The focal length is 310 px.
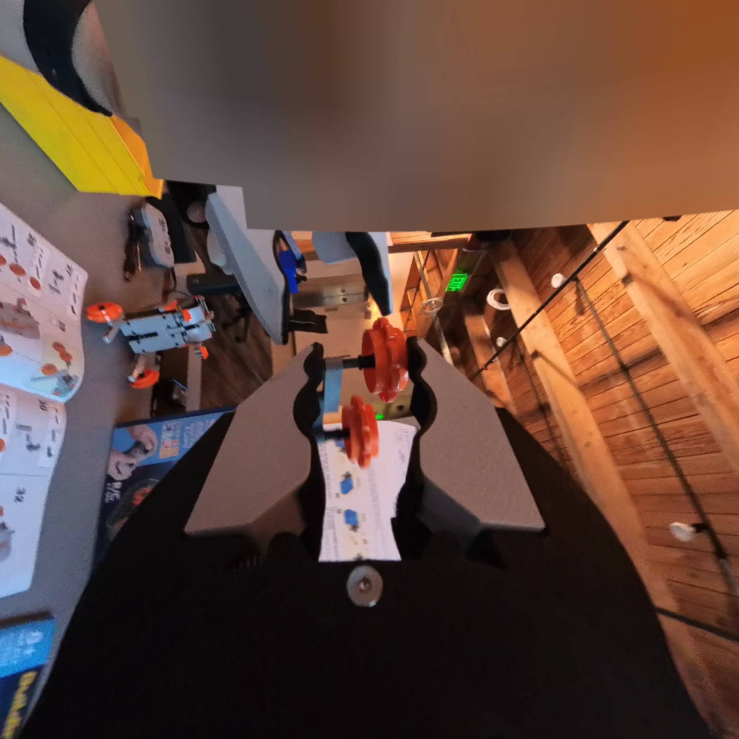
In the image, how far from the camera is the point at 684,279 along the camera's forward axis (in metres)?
2.10

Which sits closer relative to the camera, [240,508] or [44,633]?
[240,508]

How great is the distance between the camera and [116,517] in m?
0.38

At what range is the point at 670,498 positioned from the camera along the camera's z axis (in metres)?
2.43

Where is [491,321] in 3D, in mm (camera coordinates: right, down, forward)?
(1833, -721, 4665)

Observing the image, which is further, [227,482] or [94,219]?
[94,219]

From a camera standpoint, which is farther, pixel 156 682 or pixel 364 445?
pixel 364 445

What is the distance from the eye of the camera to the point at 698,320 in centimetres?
205.9

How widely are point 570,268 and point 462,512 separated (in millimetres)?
3724

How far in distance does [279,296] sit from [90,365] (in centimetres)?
42.6

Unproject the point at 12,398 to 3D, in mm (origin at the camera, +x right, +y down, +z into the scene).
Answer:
(-342, 28, 297)

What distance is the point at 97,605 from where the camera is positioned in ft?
0.17

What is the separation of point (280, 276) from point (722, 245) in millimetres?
2890

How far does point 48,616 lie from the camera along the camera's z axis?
12.09 inches

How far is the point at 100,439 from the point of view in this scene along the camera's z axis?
0.40 meters

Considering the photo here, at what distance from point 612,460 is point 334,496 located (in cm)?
337.6

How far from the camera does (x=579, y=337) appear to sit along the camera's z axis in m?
3.09

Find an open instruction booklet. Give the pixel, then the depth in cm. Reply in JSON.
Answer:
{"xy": [36, 311], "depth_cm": 33.2}
